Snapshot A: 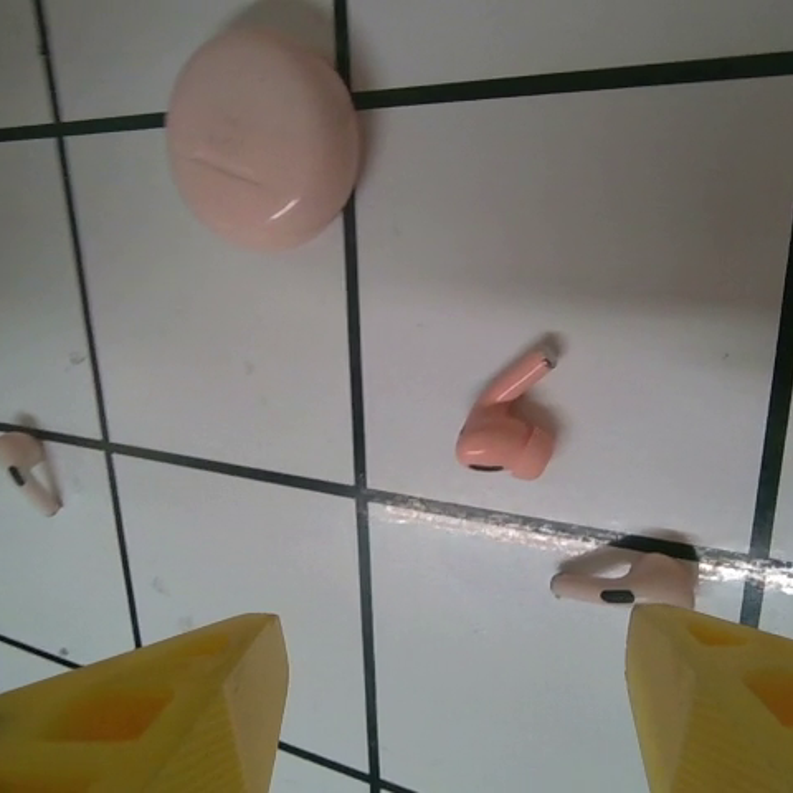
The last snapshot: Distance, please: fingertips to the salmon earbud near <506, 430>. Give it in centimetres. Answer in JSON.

{"estimate_cm": 6.3}

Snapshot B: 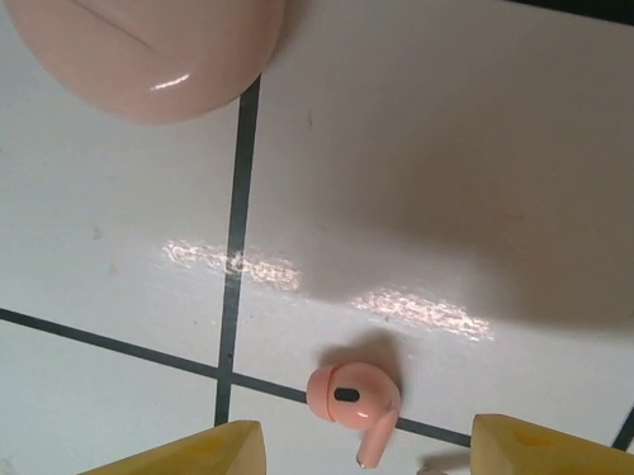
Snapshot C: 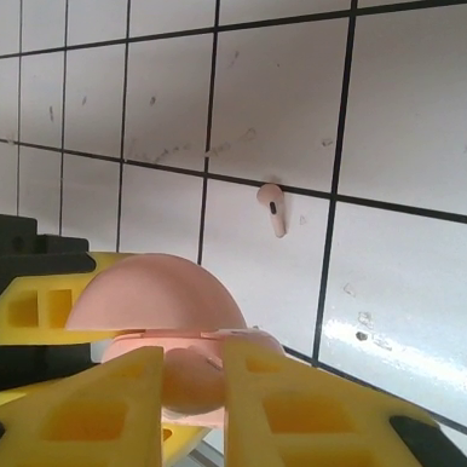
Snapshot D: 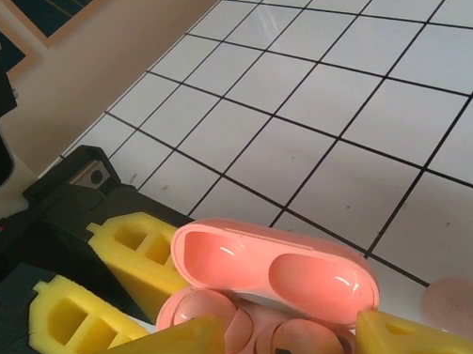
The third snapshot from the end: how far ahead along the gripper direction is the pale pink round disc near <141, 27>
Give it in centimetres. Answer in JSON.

{"estimate_cm": 2.0}

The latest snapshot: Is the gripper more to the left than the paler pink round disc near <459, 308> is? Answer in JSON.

{"estimate": true}

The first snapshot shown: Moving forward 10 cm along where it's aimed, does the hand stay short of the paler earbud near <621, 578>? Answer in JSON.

{"estimate": false}

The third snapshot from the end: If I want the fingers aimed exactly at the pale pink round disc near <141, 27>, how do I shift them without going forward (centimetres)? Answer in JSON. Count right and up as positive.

{"right_cm": -3.6, "up_cm": 7.0}

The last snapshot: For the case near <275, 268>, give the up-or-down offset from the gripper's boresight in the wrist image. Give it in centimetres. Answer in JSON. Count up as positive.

{"up_cm": 1.1}

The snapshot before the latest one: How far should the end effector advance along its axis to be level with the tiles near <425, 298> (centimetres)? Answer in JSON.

{"estimate_cm": 12.0}

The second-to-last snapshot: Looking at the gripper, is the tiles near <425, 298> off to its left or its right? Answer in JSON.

{"estimate": "right"}

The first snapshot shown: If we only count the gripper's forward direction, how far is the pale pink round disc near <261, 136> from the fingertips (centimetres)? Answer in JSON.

{"estimate_cm": 8.6}

